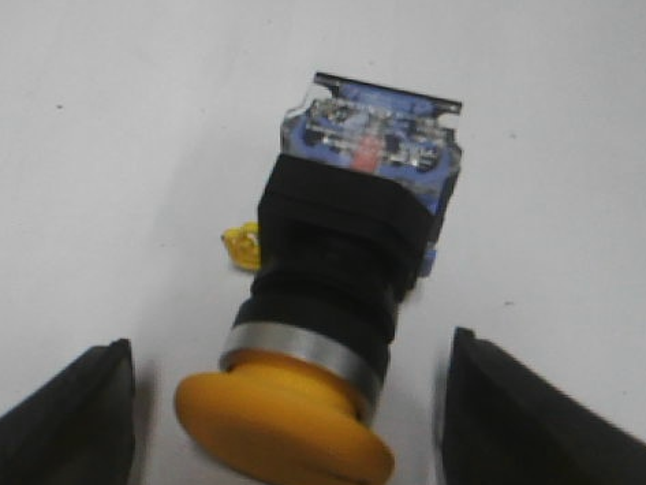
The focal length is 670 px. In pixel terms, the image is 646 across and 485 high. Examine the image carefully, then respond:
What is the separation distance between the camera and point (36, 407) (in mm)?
89

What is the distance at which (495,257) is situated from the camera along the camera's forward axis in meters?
0.15

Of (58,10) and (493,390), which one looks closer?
(493,390)

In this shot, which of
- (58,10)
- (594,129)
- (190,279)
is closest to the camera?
(190,279)

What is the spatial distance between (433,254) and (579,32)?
0.09m

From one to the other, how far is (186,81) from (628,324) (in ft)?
0.40

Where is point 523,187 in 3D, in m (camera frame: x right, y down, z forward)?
(0.047, -0.013, 0.162)

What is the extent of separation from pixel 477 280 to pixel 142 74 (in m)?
0.10

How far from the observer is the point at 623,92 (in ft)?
0.58

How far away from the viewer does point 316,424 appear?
100 mm

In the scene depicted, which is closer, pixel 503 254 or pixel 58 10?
pixel 503 254

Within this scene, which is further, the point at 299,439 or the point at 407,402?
the point at 407,402

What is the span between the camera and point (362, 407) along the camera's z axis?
0.11m

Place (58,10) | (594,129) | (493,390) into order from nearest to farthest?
(493,390) < (594,129) < (58,10)

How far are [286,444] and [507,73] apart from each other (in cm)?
12.1

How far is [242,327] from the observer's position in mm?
112

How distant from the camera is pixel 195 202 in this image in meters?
0.16

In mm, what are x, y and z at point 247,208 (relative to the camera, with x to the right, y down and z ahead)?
(-18, -8, 158)

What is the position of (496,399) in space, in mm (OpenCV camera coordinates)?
(25, 23, 99)

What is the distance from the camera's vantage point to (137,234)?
0.15 meters

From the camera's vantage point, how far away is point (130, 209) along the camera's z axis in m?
0.16

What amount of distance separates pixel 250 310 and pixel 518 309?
0.06 metres

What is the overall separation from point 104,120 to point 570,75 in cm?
12.2
